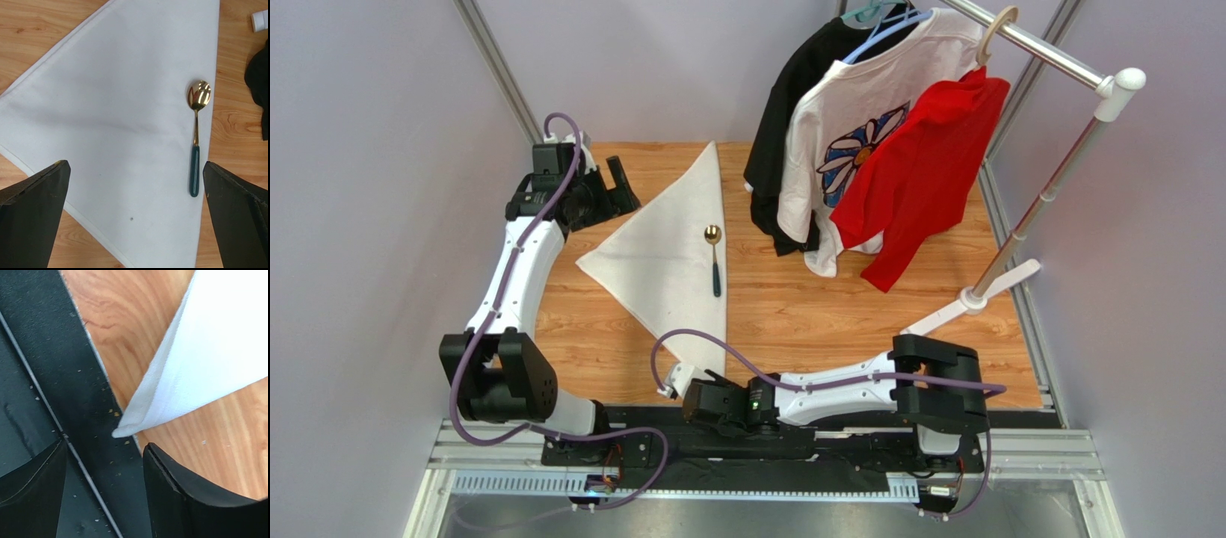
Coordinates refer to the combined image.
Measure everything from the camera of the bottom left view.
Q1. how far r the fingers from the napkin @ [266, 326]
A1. roughly 11.3 centimetres

